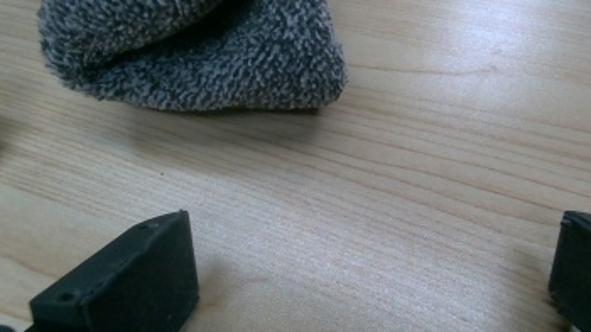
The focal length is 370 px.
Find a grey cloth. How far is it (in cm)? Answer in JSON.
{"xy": [195, 51], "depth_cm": 10.1}
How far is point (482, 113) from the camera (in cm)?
12.2
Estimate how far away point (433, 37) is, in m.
0.139
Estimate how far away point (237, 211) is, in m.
0.107
